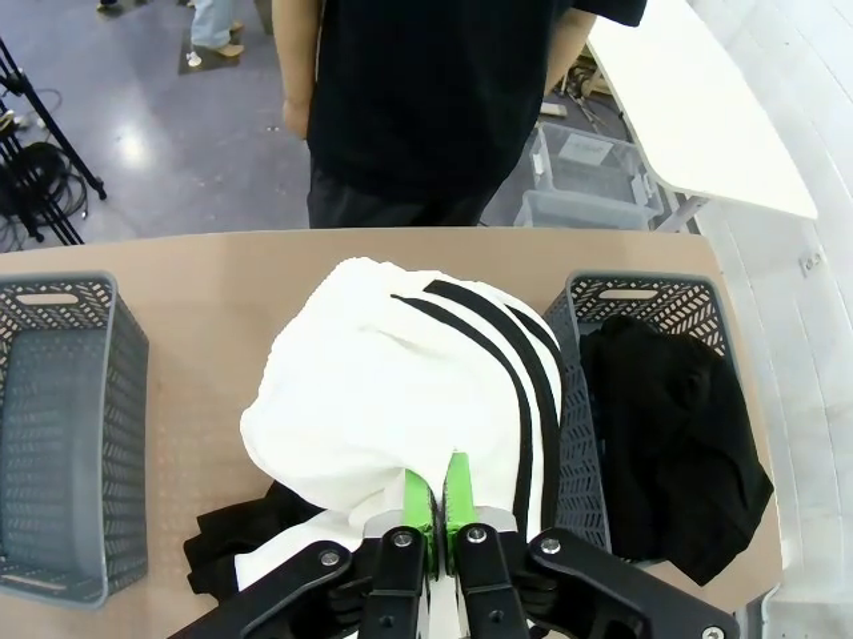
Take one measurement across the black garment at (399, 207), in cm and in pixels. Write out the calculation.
True size ≈ 30.9 cm
Opposite edges: (308, 194), (479, 219)
Size in the image = √((479 − 308)² + (219 − 194)²) = 173 px
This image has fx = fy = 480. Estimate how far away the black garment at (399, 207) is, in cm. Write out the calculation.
Depth = focal length × true size ÷ size in the image = 480 × 30.9 ÷ 173 = 85.7 cm
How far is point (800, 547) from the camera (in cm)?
126.1
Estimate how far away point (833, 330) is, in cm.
122.8
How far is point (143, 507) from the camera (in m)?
0.415
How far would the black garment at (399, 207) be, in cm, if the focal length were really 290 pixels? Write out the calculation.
Depth = focal length × true size ÷ size in the image = 290 × 30.9 ÷ 173 = 51.8 cm
